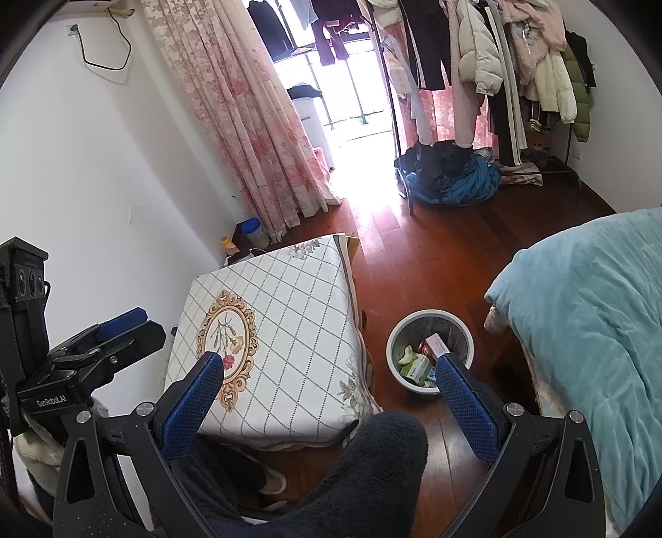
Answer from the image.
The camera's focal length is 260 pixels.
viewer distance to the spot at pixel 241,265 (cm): 85.6
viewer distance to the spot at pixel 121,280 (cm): 72.3
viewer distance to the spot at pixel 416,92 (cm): 100.0
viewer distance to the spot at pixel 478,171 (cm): 117.8
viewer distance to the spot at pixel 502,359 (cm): 71.9
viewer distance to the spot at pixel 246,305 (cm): 72.1
